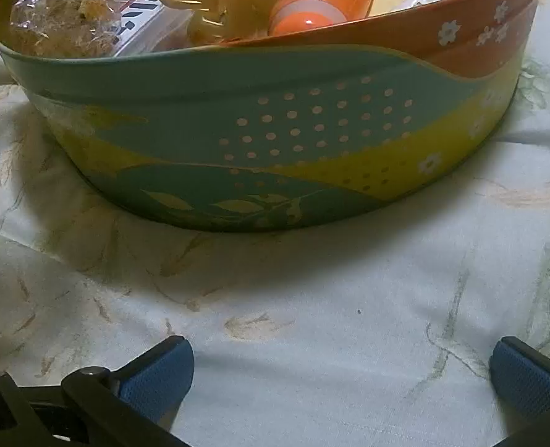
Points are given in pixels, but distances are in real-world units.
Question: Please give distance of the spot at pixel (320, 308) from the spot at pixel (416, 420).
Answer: I get 5.2 cm.

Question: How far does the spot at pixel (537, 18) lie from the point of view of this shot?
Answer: Somewhere near 23.3 cm.

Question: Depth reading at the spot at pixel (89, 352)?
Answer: 16.1 cm.

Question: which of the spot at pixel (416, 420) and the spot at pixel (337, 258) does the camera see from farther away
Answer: The spot at pixel (337, 258) sits farther back.

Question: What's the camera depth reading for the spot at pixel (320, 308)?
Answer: The camera is 16.1 cm from the spot at pixel (320, 308).

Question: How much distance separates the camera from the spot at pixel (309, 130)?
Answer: Close to 14.2 cm.

